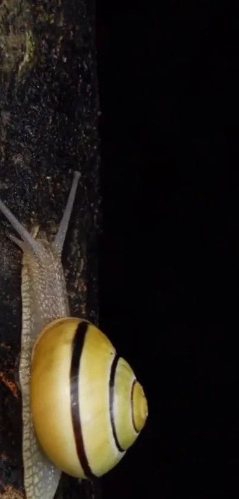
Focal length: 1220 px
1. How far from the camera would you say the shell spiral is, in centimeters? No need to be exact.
16
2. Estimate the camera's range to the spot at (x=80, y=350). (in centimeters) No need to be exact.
16
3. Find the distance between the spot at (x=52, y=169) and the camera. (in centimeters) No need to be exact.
17
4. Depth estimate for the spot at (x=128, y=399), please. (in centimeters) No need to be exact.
16
